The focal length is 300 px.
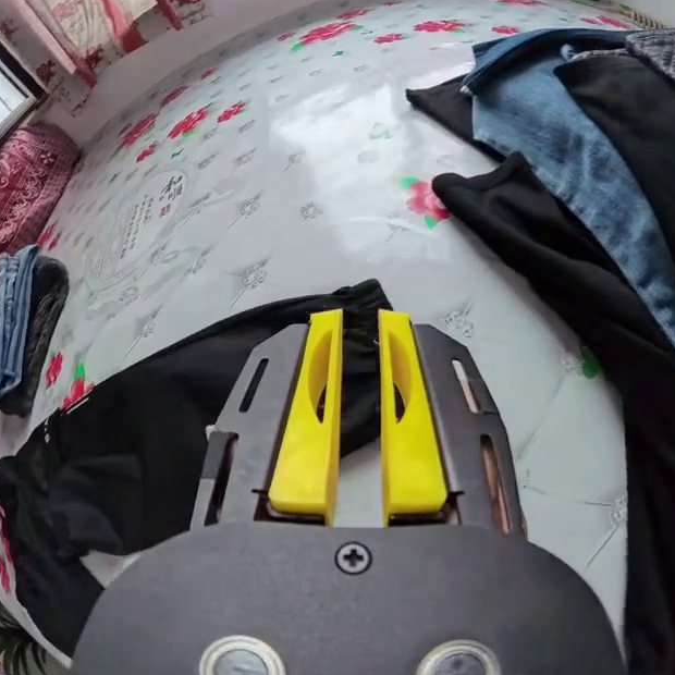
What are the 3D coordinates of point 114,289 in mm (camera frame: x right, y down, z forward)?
(-447, -92, 517)

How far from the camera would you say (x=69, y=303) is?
58.4 cm

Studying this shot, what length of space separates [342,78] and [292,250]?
1.667ft

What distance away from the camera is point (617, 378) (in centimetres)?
20.3

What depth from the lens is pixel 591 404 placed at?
0.729 ft

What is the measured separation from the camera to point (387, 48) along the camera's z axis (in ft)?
1.886

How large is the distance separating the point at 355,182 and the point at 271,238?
14.5 centimetres

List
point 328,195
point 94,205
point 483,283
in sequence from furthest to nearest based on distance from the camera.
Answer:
point 94,205
point 328,195
point 483,283

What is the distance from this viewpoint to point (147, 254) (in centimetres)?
51.4

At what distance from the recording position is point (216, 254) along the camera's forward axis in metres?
0.440

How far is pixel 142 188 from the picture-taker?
2.124 ft

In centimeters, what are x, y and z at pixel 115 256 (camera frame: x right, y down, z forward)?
(-49.2, -17.3, 56.3)

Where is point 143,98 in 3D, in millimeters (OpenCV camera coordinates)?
(-980, -1169, 1056)

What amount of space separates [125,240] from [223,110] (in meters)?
0.449

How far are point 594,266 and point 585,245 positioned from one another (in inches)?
1.29

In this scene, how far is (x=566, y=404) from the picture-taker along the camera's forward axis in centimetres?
23.1

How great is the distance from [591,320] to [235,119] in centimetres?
81.6

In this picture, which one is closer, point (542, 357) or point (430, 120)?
point (542, 357)

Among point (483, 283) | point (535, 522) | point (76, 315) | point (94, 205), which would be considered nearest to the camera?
point (535, 522)

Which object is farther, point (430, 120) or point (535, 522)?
point (430, 120)

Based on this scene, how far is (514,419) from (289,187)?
1.433 ft

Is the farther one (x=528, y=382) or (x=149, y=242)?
(x=149, y=242)

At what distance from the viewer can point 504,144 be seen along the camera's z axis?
31.3cm
